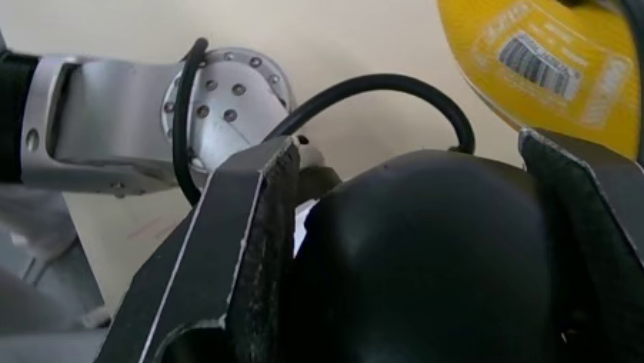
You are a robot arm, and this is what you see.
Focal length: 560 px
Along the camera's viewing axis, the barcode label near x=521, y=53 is 211 mm out.
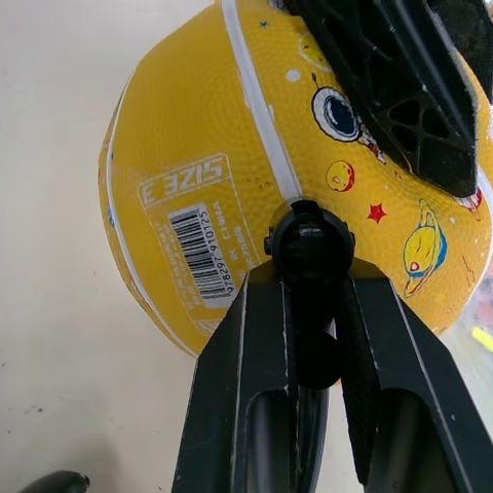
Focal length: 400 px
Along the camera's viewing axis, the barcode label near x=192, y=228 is 106 mm out.
